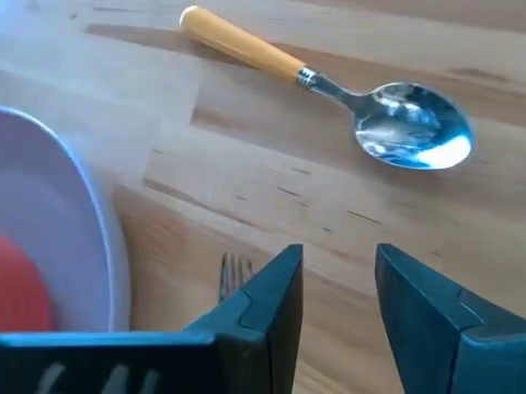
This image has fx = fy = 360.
### If you average the pixel positions of the yellow-handled spoon at (x=411, y=126) and the silver fork at (x=236, y=266), is the result to the right or left of the yellow-handled spoon at (x=411, y=126)?
left

### Going sideways from the right border of the picture to the yellow-handled spoon at (x=411, y=126), would the path cross the silver fork at (x=236, y=266)'s horizontal position?
no

### If a gradient fades the image to black at its bottom edge, which of the silver fork at (x=236, y=266) or the yellow-handled spoon at (x=411, y=126) would be dimmed more?
the silver fork

